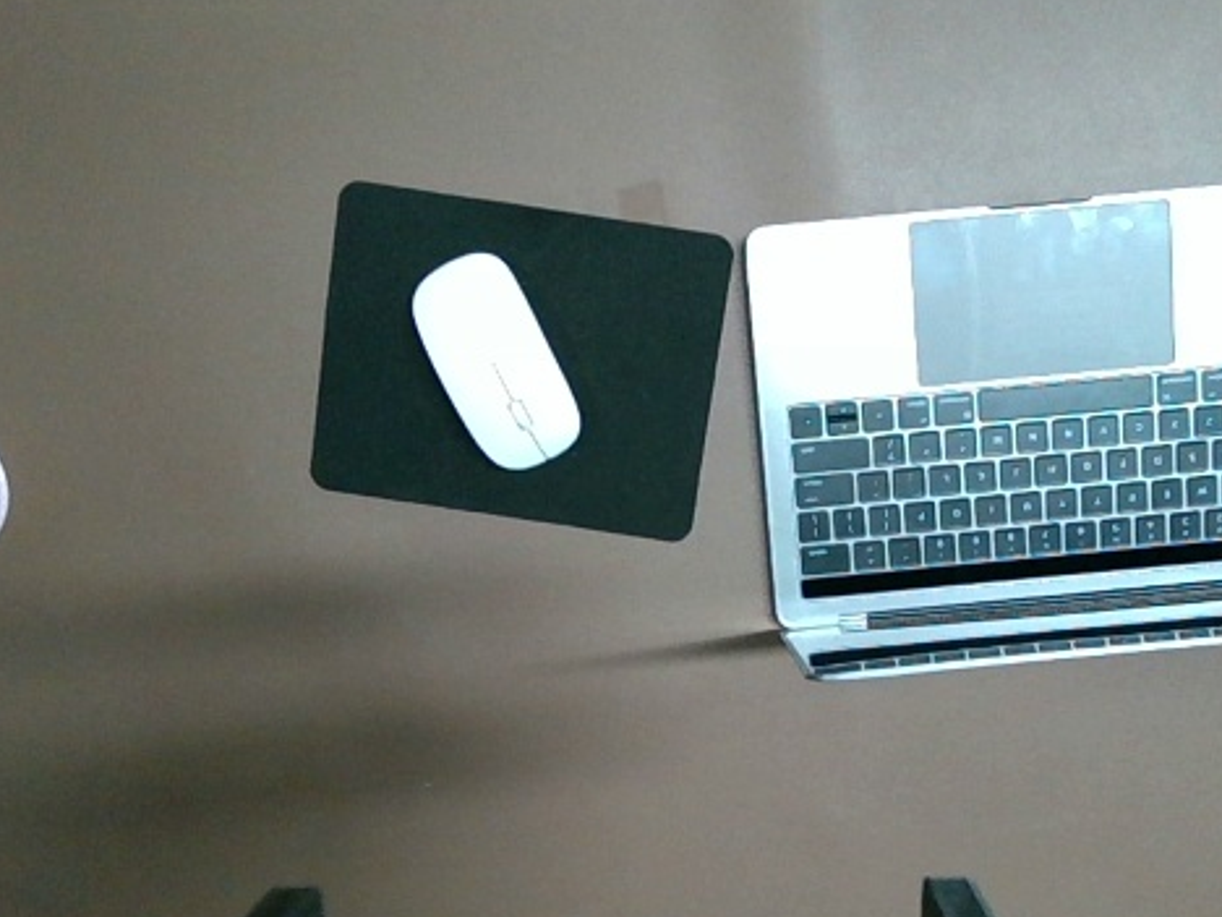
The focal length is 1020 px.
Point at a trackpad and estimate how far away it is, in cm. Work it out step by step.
Pixel: (1040, 291)
Edges: (916, 302), (1171, 281)
Span in pixels = √((1171 − 916)² + (302 − 281)²) = 256 px
Real span ≈ 13.2 cm
Depth = focal length × real span / span in pixels = 1020 × 13.2 / 256 = 52.6 cm
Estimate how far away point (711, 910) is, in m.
0.572
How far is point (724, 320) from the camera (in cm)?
52.7
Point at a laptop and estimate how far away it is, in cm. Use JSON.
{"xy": [1045, 419], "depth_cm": 52.8}
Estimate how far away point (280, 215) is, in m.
0.522
